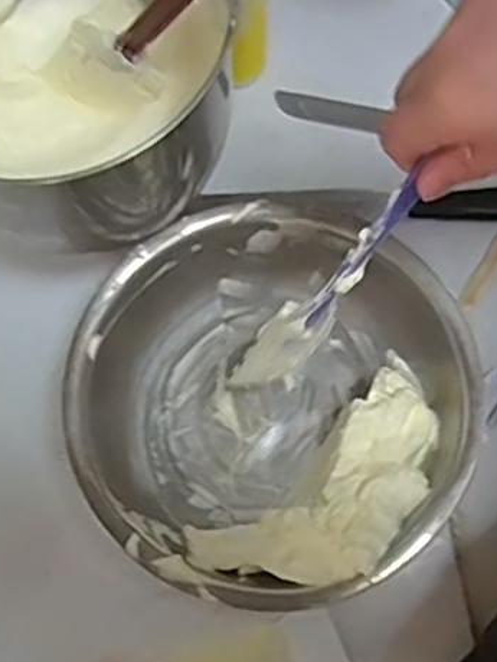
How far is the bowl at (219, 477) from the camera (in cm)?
58.0
